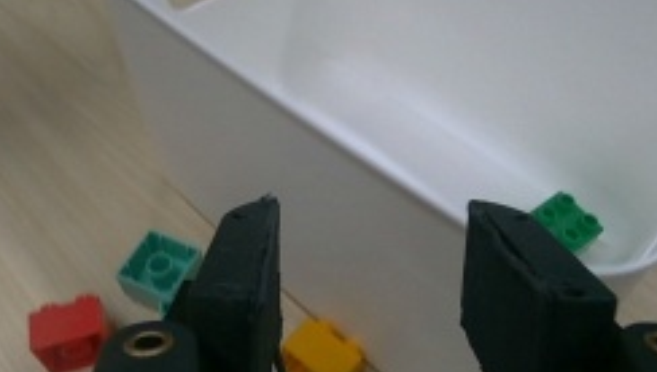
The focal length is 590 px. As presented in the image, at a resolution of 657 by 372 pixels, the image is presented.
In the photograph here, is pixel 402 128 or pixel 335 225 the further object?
pixel 402 128

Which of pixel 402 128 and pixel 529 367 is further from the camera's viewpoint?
pixel 402 128

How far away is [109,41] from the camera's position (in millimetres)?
441

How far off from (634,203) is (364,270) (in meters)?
0.182

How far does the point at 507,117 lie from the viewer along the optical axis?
0.357 meters

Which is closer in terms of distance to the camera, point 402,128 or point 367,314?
point 367,314

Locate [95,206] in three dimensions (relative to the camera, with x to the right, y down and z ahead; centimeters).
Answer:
(-13.7, 1.2, 34.1)

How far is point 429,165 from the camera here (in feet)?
1.194

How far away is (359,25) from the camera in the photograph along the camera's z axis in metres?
0.393

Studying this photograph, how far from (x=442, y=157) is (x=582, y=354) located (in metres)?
0.302

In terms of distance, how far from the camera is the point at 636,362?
65mm

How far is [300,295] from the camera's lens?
0.929 feet

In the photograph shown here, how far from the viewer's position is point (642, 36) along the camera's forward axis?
0.277 m

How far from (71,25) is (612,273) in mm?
433

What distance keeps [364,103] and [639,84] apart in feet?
0.553

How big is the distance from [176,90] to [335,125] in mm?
157

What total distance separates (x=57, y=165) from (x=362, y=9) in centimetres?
21.6

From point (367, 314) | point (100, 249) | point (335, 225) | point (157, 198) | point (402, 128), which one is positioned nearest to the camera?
point (335, 225)

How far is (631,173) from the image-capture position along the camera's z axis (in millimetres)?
311

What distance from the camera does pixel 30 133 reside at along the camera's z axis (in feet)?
1.235

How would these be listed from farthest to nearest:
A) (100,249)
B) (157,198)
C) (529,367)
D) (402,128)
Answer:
1. (402,128)
2. (157,198)
3. (100,249)
4. (529,367)

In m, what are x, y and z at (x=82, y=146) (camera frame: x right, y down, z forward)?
(-0.157, -0.025, 0.371)

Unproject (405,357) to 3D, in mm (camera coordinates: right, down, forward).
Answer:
(31, 70, 238)
